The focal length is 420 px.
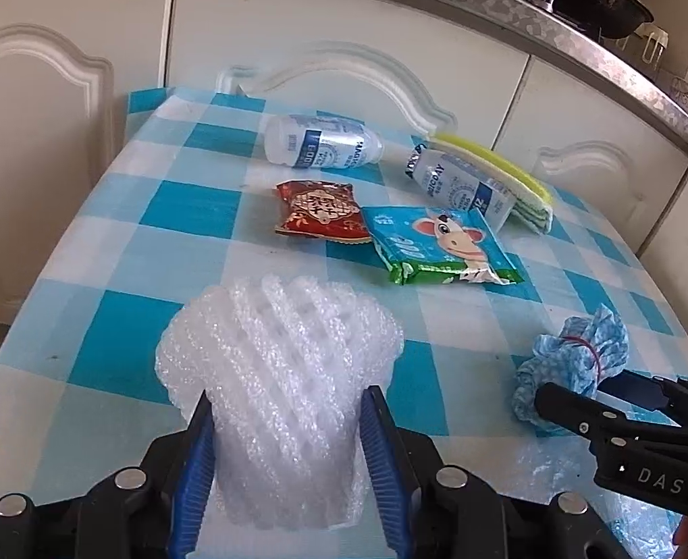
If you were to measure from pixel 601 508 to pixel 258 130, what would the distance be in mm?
391

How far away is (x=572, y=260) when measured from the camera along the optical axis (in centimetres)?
36.8

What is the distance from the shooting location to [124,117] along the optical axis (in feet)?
1.361

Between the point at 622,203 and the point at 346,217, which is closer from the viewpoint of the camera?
the point at 346,217

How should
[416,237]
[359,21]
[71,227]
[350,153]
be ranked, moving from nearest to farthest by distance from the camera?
[71,227], [416,237], [350,153], [359,21]

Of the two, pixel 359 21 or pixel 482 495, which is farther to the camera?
pixel 359 21

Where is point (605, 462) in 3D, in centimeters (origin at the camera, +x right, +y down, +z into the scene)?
(10.7, 7.0, 12.9)

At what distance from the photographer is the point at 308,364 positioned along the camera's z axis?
0.379 feet

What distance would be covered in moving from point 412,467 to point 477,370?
144 mm

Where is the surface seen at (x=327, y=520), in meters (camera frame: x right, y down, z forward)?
(-0.003, 0.069, 0.104)

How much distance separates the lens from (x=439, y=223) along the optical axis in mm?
289

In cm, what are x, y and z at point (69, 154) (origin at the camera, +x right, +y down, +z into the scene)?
(-34.6, -16.6, 43.0)

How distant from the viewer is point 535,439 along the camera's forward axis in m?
0.191

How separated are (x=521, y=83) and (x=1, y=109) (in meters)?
0.662

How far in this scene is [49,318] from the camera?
0.155 metres

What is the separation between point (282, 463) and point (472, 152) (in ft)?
1.030

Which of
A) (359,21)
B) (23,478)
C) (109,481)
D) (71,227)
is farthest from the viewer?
(359,21)

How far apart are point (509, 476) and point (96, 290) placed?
0.219 metres

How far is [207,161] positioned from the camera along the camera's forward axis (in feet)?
0.969

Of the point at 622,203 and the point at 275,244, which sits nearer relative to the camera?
the point at 275,244

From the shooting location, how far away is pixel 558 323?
0.907ft

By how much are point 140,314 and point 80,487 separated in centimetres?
8.7

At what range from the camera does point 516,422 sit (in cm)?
19.6
